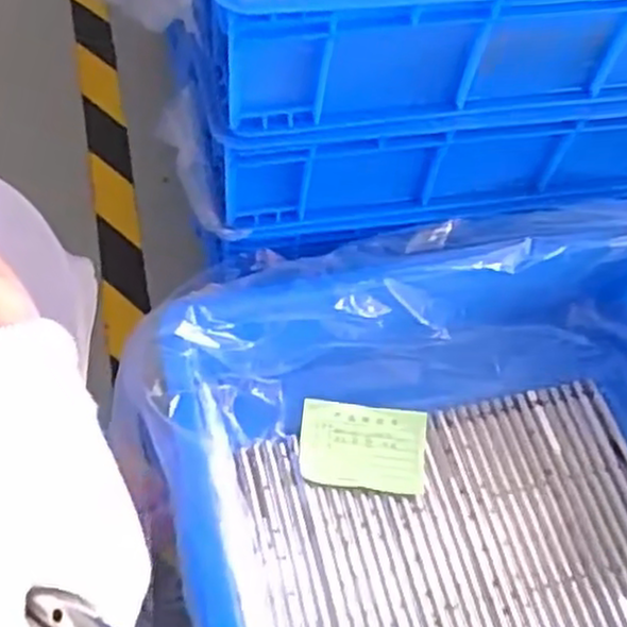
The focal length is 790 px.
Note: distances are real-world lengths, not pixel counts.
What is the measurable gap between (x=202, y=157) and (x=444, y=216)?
0.621ft

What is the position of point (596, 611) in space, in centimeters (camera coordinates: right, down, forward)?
(19.7, 20.7, 57.1)

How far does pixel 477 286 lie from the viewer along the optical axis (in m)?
0.594

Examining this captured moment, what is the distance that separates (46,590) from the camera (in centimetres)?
20.0

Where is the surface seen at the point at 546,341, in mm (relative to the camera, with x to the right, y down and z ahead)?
(190, 22, 657)

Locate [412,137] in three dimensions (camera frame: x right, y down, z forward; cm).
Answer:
(6.4, -11.5, 51.3)

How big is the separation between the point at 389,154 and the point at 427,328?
135 mm

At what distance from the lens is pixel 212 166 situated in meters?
0.584

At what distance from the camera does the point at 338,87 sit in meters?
0.471

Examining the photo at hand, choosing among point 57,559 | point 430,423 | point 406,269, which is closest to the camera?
point 57,559

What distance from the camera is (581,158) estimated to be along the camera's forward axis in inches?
22.80

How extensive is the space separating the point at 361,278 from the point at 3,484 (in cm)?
37.8

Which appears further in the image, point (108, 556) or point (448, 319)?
point (448, 319)

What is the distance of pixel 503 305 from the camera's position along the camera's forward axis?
615 millimetres

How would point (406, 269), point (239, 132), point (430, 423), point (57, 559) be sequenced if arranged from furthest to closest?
point (430, 423) → point (406, 269) → point (239, 132) → point (57, 559)

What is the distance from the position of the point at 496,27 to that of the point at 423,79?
0.175 feet

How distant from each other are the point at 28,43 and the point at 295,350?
111.5 cm

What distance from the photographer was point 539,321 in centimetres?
64.0

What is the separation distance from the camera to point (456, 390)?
645 mm

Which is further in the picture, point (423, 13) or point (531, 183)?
point (531, 183)

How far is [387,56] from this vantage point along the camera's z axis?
1.486ft

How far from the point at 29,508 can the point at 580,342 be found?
549 mm

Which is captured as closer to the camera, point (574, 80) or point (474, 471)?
point (574, 80)
